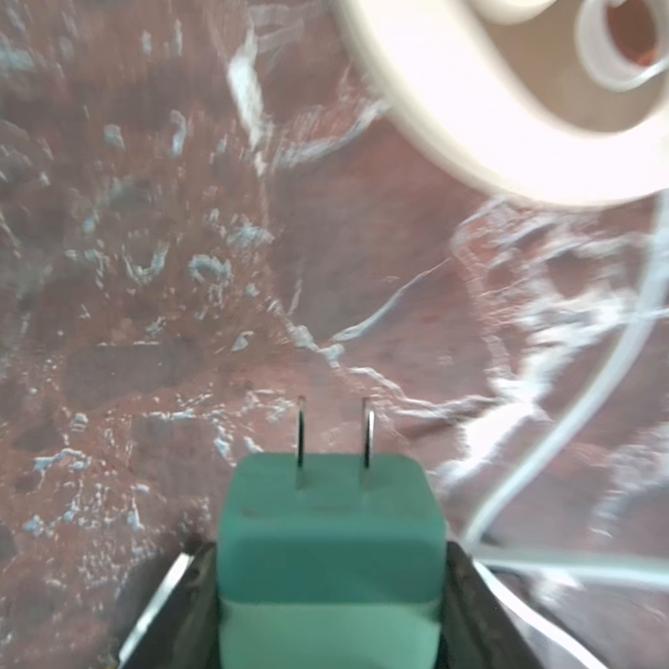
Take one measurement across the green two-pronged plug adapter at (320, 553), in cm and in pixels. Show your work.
True span ≈ 3.9 cm
Edge pixels: (217, 553), (445, 553)
Span in the image = 445 − 217 = 228 px
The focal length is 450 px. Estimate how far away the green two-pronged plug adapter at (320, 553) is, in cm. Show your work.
Distance = focal length × true span / span in the image = 450 × 3.9 / 228 = 7.7 cm
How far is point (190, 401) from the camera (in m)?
0.178
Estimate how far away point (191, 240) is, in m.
0.181
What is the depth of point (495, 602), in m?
0.076
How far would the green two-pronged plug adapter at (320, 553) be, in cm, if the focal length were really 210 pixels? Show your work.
Distance = focal length × true span / span in the image = 210 × 3.9 / 228 = 3.6 cm
